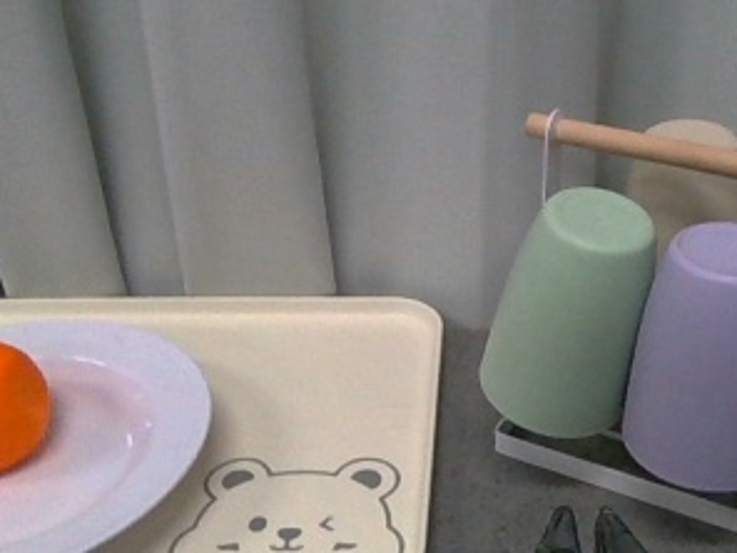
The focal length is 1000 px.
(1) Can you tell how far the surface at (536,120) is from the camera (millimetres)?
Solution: It's 526 mm away.
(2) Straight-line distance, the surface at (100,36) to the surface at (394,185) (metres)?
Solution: My estimate is 0.200 m.
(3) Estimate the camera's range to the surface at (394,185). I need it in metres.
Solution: I'd estimate 0.649 m.
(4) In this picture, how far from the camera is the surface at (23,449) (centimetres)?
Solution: 55.0 cm or so.
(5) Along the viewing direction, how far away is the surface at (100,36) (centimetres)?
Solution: About 62.9 cm.
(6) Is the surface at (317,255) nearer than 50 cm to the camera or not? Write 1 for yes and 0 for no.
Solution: 0
